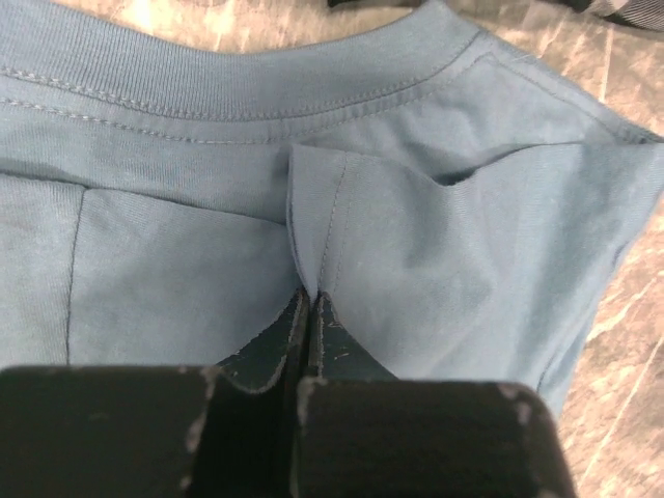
the point at <48, 61> range from camera	10 centimetres
depth at the point at <635, 118>	21 centimetres
the point at <137, 303> observed depth	13 centimetres
